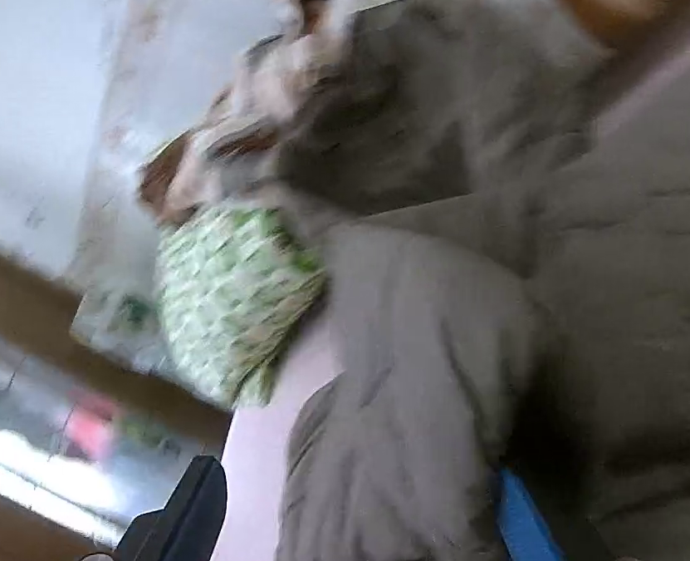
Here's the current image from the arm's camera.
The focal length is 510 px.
deeper of the spot at [227, 543] and the spot at [71, 170]	the spot at [71, 170]
viewer distance to the spot at [18, 351]	113.5 cm
the spot at [264, 226] distance to camera	59.5 cm
depth to the spot at [44, 54]	87.1 cm
